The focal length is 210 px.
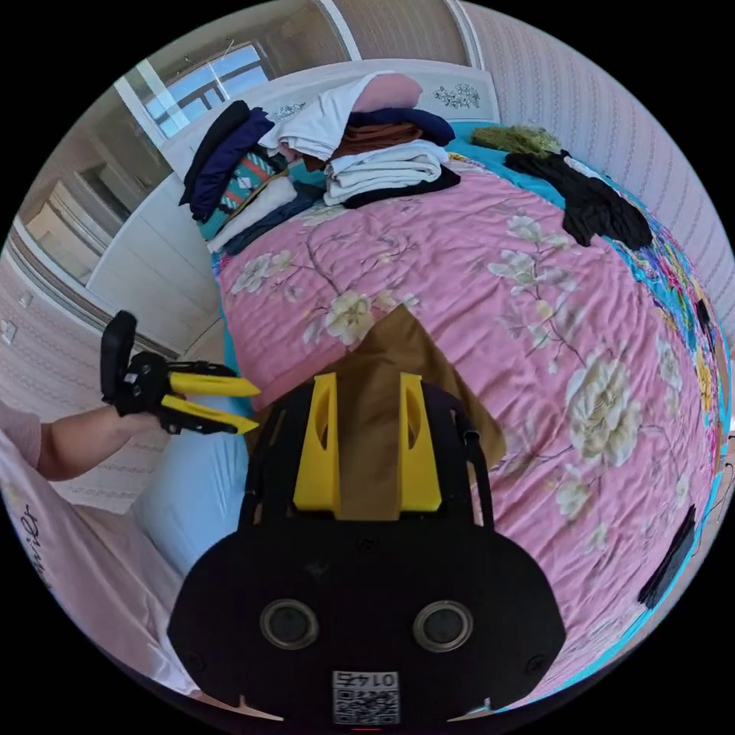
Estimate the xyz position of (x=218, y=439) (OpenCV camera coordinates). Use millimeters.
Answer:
(-248, 106, 293)

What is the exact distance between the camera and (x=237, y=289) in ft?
1.348

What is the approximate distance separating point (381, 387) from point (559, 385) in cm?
23.8

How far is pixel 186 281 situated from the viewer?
882 millimetres

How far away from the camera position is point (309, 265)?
362 mm

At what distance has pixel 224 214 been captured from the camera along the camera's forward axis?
1.290 feet

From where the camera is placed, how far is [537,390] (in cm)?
22.1

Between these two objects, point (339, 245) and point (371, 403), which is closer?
point (371, 403)

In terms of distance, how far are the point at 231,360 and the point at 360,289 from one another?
0.970 feet

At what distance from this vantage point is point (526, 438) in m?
0.204

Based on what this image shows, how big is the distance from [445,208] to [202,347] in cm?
154.7

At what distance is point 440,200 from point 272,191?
43.0 centimetres

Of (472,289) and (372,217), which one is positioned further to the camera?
(372,217)

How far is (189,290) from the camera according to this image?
0.935m

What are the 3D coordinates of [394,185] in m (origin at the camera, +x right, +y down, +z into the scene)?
(0.058, -0.436, 0.382)

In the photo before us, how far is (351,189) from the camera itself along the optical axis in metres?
0.387

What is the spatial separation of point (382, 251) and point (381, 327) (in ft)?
0.522

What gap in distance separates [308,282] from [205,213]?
413 mm

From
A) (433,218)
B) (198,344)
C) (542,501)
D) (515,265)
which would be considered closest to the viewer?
(542,501)

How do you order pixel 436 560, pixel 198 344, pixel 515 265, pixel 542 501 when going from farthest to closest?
pixel 198 344 > pixel 515 265 > pixel 542 501 > pixel 436 560

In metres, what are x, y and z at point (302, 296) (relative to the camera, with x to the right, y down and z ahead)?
(-0.116, -0.133, 0.343)

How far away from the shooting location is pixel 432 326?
0.275m

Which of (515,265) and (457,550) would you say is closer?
(457,550)
